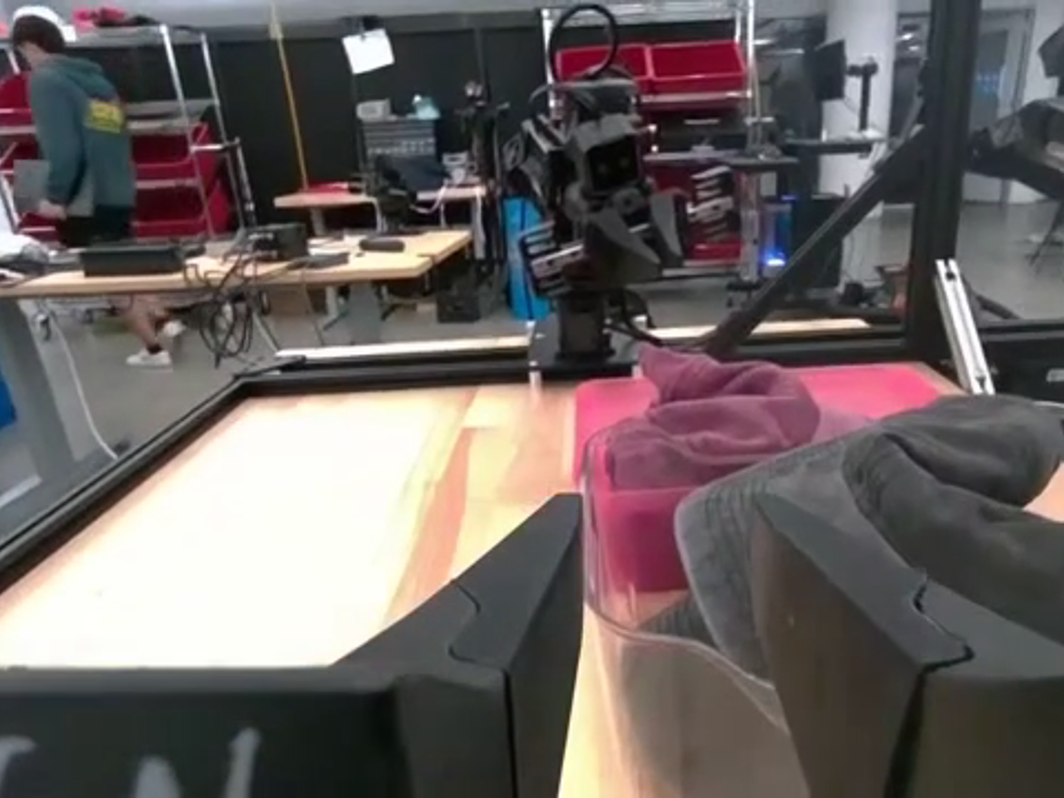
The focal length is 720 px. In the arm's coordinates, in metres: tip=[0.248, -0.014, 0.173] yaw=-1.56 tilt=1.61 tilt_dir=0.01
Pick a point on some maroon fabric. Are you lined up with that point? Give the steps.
Maroon fabric: pixel (734, 413)
Going straight down, the gripper lands: below the image
Gap right in the image ≈ 0.062 m
Gap up in the image ≈ 0.296 m
Image right, in the arm's axes = (cos(yaw), sin(yaw)) = (cos(-1.56), sin(-1.56)) = (0.011, -1.000)
Image up, in the arm's axes = (-sin(yaw), cos(yaw)) = (1.000, 0.011)
Move = gap right * image right + gap up * image up = 0.062 * (0.011, -1.000) + 0.296 * (1.000, 0.011) = (0.297, -0.059) m
Target = tip + move = (0.248, -0.014) + (0.297, -0.059) = (0.545, -0.073) m
Distance to move = sqrt(0.297^2 + (-0.059)^2) = 0.303 m
Lined up (within 0.02 m)? 0.303 >= 0.02, so no
